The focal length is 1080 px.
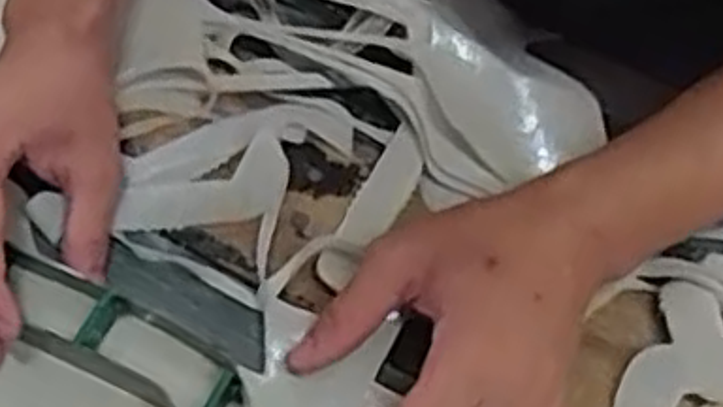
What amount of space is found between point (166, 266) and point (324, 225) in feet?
0.253

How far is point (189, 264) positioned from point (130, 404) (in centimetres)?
7.1

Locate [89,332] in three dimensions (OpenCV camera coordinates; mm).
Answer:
(-110, 52, 431)

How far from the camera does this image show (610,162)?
1.463ft

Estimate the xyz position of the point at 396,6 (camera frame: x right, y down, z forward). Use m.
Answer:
(0.016, -0.091, 0.508)

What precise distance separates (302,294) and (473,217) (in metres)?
0.092

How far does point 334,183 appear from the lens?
51.7cm

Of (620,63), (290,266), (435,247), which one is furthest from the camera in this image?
(620,63)

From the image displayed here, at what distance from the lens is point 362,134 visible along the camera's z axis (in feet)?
1.731

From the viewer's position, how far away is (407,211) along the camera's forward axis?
20.03 inches

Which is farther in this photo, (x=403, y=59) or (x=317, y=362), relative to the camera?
(x=403, y=59)

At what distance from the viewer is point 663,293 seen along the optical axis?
0.475m

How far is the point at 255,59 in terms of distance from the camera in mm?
539

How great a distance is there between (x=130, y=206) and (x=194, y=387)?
0.105m

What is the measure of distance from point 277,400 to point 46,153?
14.5cm

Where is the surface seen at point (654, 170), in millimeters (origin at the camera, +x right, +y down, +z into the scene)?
(117, -13, 441)

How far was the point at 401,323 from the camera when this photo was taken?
1.516 feet

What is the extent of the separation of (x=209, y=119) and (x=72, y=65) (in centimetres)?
7.5

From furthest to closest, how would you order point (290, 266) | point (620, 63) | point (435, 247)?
1. point (620, 63)
2. point (290, 266)
3. point (435, 247)

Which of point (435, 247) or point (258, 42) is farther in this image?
point (258, 42)

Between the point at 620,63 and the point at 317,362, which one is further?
the point at 620,63

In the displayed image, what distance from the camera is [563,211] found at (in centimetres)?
43.7

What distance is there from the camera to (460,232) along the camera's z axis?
17.13 inches
